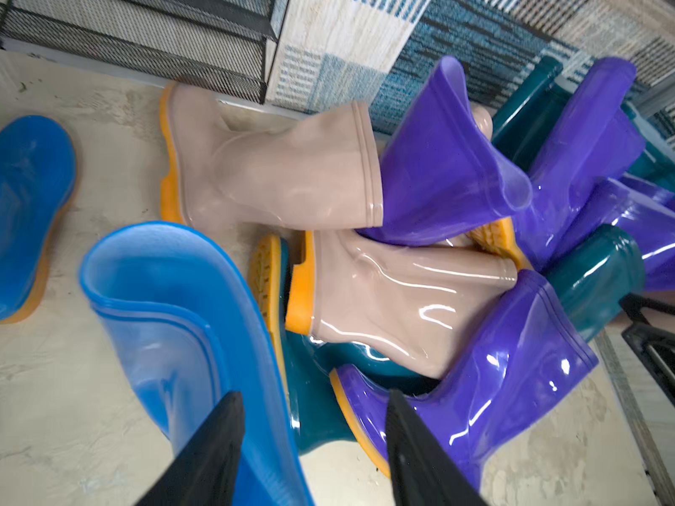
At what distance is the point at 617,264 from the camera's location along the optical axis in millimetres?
386

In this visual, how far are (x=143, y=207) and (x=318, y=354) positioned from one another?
300 mm

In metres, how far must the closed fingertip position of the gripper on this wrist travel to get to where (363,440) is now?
0.230

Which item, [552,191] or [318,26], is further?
[318,26]

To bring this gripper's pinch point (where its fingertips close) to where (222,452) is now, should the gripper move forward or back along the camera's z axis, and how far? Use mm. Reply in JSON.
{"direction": "back", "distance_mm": 28}

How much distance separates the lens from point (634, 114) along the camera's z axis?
1.395 feet

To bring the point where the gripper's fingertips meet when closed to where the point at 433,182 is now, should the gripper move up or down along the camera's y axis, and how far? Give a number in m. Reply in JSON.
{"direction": "up", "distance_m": 0.115}

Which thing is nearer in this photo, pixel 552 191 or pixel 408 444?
pixel 408 444

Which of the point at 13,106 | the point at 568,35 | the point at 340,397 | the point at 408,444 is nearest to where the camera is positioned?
the point at 408,444

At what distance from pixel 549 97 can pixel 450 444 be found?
491 mm

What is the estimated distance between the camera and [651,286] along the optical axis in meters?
0.457

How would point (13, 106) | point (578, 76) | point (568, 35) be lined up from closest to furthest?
point (13, 106)
point (568, 35)
point (578, 76)

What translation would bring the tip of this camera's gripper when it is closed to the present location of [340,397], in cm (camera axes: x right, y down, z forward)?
(0.9, 9.3, 20.4)

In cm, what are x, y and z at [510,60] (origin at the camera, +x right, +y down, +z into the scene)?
(32.2, -33.8, 54.9)

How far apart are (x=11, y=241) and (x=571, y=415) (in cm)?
84.8

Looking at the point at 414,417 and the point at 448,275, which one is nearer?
the point at 414,417

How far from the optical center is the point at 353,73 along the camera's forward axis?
1.722 feet

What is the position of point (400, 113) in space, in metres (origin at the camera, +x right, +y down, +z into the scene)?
(0.133, -0.283, 0.617)

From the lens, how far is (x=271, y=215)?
337 mm

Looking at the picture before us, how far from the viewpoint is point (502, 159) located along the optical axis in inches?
9.83

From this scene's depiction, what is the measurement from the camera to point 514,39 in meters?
0.513

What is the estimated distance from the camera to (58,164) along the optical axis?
32.1cm

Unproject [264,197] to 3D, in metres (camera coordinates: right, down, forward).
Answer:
(-0.088, -0.063, 0.330)

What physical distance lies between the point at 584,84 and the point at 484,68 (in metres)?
0.213

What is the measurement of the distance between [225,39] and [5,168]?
332 millimetres

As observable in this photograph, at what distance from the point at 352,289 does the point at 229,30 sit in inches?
16.41

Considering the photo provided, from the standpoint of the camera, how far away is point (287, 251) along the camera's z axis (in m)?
0.354
